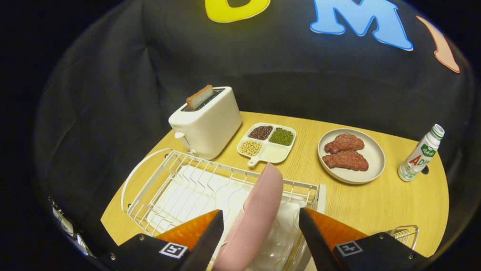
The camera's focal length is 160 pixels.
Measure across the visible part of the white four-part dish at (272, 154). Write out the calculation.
Physical size ≈ 17.5 cm
Opposite edges: (236, 147), (294, 140)
Apparent size = √((294 − 236)² + (147 − 140)²) = 58 px
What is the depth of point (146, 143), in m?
0.746
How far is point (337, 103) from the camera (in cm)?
49.4
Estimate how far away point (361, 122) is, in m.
0.500
